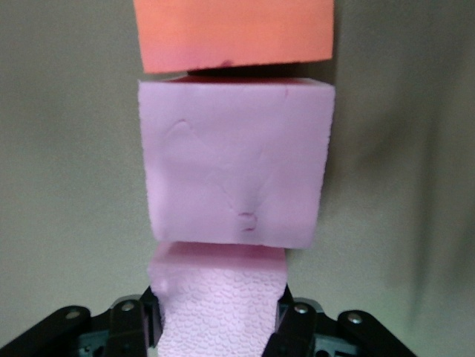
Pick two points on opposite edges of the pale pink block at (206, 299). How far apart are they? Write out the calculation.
Real span ≈ 5.2 cm
Endpoints: (159, 299), (277, 299)
Apparent span = 277 − 159 = 118 px
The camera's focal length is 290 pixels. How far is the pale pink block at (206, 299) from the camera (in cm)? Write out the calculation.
Distance from the camera = focal length × real span / apparent span = 290 × 5.2 / 118 = 12.8 cm
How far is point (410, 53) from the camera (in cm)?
13.6
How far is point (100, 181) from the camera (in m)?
0.17
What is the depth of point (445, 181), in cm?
15.9
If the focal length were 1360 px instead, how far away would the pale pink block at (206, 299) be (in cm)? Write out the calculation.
Distance from the camera = focal length × real span / apparent span = 1360 × 5.2 / 118 = 59.9 cm
